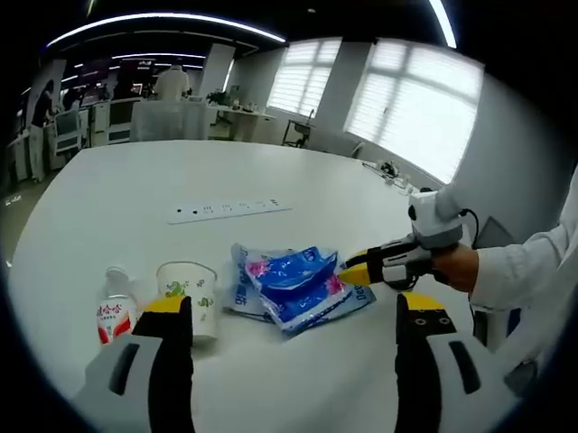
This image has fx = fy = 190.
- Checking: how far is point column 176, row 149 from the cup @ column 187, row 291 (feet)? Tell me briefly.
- About 2.2 feet.
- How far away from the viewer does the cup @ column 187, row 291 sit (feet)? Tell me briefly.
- Depth: 0.5 feet.
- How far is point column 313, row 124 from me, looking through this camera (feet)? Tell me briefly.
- About 10.0 feet from the camera.
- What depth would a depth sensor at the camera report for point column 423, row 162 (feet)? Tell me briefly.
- Its depth is about 6.1 feet.
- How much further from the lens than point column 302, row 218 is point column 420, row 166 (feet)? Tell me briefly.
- Approximately 4.7 feet.
